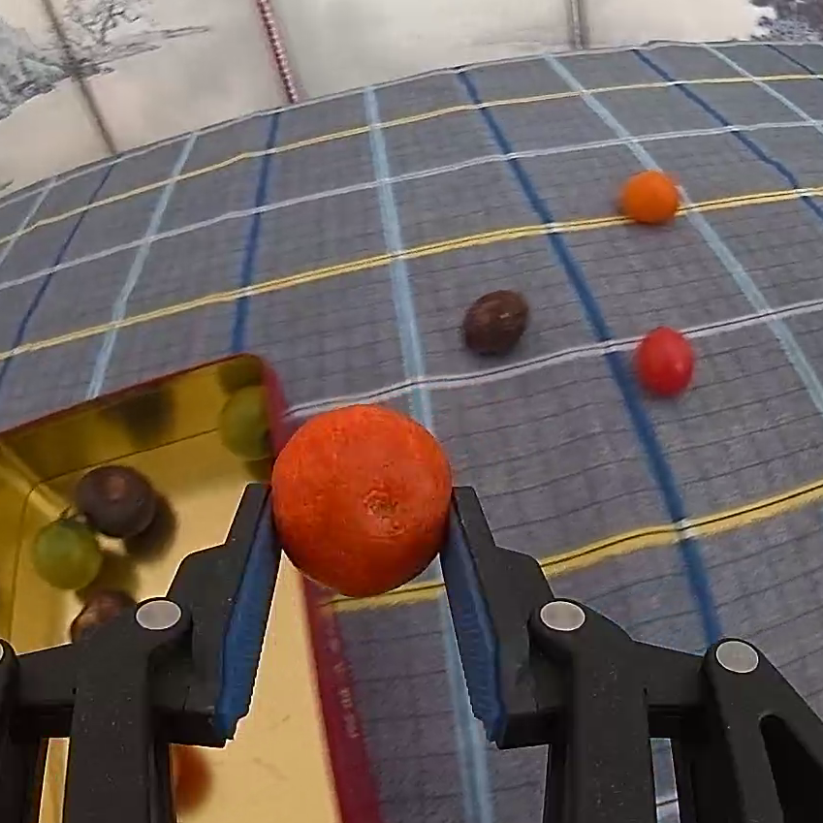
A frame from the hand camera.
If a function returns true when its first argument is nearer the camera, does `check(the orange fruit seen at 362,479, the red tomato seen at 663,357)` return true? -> yes
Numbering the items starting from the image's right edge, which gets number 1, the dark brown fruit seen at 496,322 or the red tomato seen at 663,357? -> the red tomato
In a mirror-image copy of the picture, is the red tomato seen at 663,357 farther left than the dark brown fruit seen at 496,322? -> yes
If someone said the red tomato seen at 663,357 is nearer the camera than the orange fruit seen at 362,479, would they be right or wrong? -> wrong
